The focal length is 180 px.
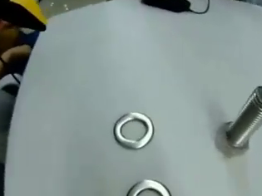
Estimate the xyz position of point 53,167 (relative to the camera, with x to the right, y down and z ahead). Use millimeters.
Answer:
(-72, 59, 140)

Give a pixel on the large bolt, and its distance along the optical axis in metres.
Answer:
(250, 116), 0.097 metres

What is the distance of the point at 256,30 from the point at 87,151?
15.02 inches

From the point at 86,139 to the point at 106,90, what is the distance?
6.0 cm

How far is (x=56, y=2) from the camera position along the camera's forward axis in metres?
3.165

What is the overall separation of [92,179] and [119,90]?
9.5 centimetres

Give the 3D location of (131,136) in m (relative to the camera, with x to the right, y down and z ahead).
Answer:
(0.001, 0.034, 0.151)

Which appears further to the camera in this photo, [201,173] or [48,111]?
[48,111]

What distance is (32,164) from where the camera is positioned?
0.143m

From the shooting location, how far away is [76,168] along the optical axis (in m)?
0.138

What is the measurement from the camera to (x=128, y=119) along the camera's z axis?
163mm

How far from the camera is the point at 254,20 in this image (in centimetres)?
31.8

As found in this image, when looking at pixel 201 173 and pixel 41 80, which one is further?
pixel 41 80

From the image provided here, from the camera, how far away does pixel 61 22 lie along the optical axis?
0.345 metres

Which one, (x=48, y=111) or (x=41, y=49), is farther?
(x=41, y=49)

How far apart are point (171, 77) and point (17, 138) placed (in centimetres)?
18.5

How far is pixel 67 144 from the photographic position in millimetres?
153

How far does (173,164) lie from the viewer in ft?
0.432
